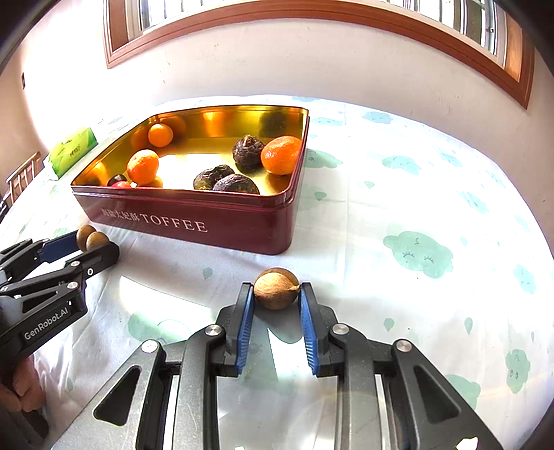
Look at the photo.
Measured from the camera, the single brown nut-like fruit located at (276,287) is 110 mm away.
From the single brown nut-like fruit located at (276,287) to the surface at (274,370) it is 47 mm.
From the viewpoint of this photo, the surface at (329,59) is 394 mm away.
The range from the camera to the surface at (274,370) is 99 mm.
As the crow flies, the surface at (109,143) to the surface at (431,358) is 588 mm.
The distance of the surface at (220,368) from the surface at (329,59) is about 616 mm.
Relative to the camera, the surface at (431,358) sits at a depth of 93 mm.
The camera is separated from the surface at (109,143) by 327 mm.
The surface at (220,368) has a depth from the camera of 63 mm.
